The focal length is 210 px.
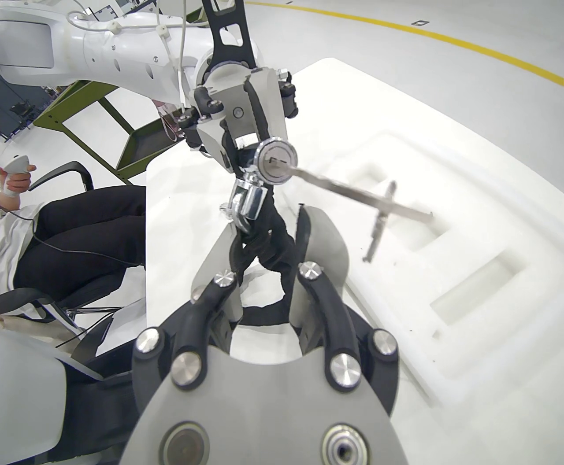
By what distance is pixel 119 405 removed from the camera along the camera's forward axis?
0.53 m

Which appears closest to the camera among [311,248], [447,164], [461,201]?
[311,248]

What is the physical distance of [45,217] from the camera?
2.095ft

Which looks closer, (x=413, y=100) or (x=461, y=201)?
(x=461, y=201)

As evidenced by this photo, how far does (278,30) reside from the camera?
2540 millimetres

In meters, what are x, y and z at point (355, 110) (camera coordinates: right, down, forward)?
(0.157, -0.222, 0.395)

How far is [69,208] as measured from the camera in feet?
2.14

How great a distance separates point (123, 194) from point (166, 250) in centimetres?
43.0

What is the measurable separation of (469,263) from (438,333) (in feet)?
0.26

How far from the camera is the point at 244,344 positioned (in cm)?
26.9

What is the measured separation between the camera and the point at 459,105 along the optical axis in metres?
1.08

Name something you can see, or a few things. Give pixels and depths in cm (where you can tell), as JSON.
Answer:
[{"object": "key", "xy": [343, 187]}, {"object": "keyhole", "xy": [275, 160], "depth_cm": 11.3}]

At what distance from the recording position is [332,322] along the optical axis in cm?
7.0

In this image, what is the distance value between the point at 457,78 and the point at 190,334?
1.88 metres

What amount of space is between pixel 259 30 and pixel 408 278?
3.79 meters

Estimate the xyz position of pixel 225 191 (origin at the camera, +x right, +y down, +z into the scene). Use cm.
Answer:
(-9.7, -6.8, 42.4)

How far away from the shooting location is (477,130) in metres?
0.97

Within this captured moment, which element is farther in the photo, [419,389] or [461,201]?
[461,201]
